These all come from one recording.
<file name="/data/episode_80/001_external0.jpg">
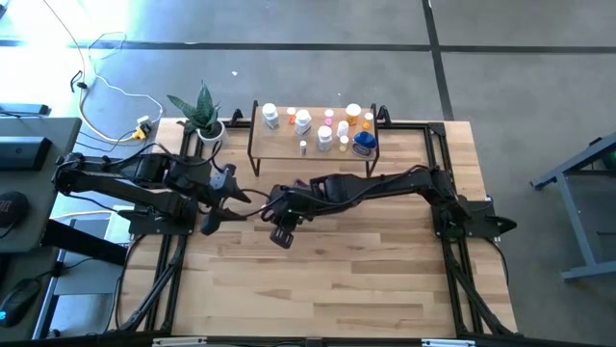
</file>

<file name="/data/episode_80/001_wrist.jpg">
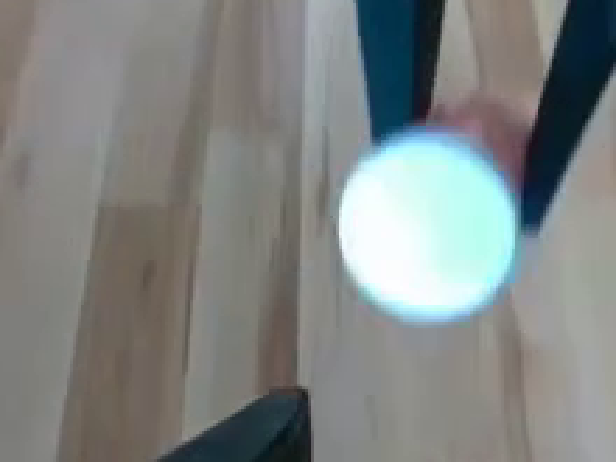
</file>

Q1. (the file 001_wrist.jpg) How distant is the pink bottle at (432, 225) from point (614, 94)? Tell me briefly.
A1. Close to 39.9 centimeters.

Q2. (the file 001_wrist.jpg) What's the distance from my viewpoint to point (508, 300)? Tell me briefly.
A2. Its depth is about 41.1 centimeters.

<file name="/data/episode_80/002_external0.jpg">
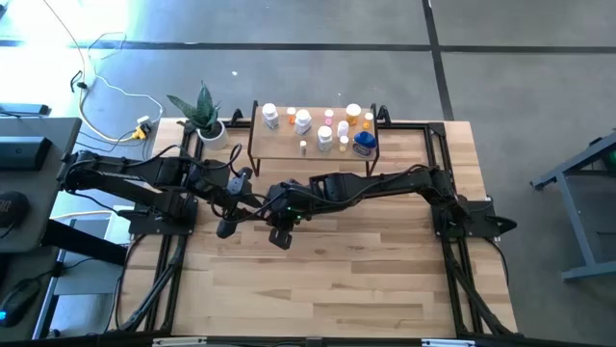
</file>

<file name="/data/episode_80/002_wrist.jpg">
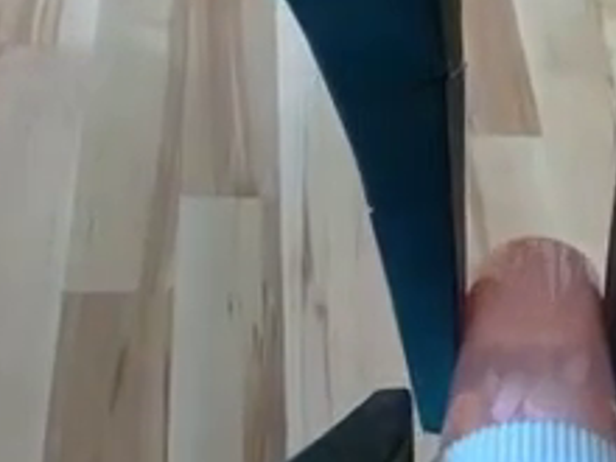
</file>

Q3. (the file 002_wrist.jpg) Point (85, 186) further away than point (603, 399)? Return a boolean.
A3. True

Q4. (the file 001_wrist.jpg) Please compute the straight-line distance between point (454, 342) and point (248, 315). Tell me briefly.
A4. My estimate is 9.1 centimeters.

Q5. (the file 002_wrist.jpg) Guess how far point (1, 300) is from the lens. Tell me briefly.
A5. It's roughly 38.4 centimeters from the lens.

